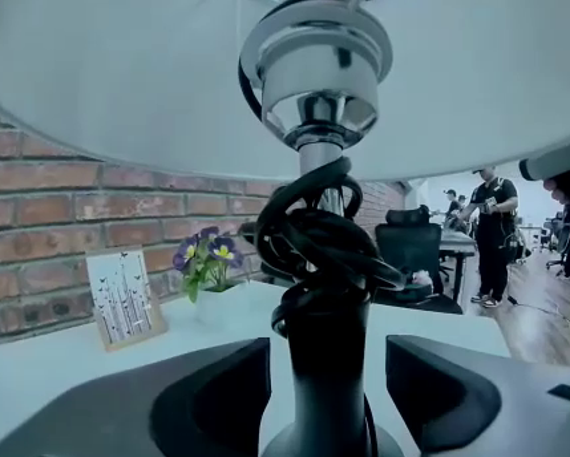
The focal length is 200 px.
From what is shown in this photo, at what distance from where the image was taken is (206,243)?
0.28 m

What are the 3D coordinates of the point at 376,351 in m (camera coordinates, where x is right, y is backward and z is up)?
(0.107, -0.201, -0.151)

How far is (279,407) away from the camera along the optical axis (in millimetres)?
155

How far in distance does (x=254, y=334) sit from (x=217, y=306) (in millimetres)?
70

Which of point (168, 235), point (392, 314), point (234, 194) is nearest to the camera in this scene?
point (392, 314)

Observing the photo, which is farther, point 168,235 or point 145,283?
point 168,235

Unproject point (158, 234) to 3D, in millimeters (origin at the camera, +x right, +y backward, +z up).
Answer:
(-277, -418, -10)

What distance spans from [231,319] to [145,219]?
10.96 inches

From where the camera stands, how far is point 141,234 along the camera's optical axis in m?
0.39

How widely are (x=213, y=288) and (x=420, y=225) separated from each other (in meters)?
1.48

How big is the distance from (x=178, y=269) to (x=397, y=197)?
2.64 m

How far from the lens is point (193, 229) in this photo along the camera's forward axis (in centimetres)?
47.9

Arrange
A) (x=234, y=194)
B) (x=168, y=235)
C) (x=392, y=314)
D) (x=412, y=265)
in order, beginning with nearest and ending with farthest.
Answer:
1. (x=392, y=314)
2. (x=168, y=235)
3. (x=234, y=194)
4. (x=412, y=265)

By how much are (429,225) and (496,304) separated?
1.34 meters

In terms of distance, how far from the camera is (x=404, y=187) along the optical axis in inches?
101.91

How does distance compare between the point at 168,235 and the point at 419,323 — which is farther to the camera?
the point at 168,235

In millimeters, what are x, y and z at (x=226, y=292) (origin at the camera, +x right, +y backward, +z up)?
(-88, -287, -93)

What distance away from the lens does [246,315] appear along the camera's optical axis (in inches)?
13.76

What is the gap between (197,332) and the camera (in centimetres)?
29.0

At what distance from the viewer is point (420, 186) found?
2796 millimetres

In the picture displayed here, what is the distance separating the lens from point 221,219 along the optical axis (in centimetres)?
53.8

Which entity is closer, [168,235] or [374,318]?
[374,318]

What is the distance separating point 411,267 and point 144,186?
1.42 meters
